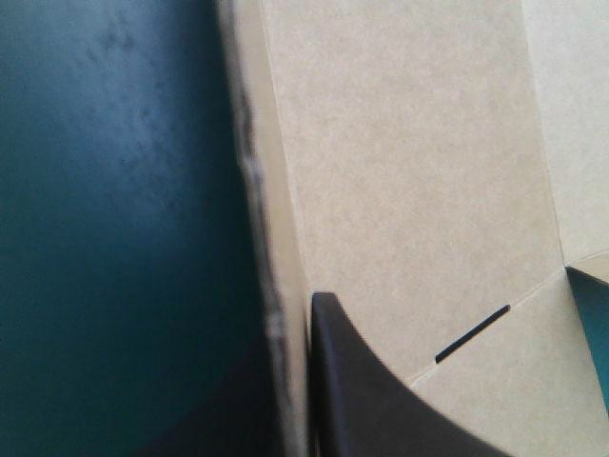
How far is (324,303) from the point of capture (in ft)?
0.36

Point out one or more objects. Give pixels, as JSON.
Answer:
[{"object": "brown box", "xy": [419, 172]}]

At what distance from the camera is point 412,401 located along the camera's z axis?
0.235 ft

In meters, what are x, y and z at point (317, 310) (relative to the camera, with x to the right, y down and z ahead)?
(0.004, 0.023, 0.104)

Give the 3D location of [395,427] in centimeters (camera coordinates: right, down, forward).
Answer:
(1.3, 3.0, 6.4)

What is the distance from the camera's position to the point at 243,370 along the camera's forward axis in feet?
0.27

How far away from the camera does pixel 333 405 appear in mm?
71

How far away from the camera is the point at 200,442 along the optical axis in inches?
2.40

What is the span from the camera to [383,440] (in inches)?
2.38

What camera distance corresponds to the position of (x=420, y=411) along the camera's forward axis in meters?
0.07

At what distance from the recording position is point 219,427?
65 millimetres
